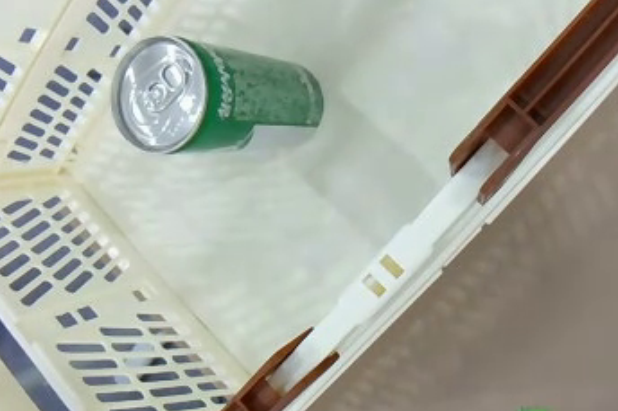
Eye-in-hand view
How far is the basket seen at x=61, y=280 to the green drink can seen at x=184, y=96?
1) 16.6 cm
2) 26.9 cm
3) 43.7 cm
1) 16.6 cm
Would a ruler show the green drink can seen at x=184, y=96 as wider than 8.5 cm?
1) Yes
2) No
2) No
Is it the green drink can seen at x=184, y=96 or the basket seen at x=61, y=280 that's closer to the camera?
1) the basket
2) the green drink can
2) the green drink can
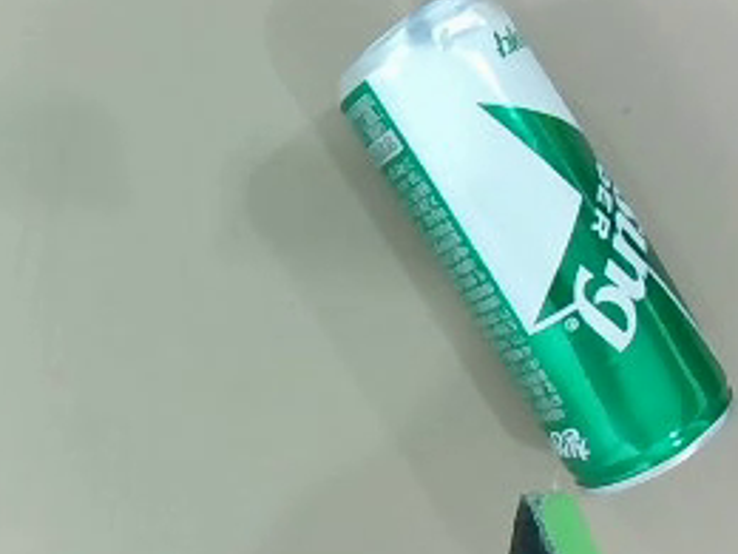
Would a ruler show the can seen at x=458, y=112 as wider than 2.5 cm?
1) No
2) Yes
2) Yes
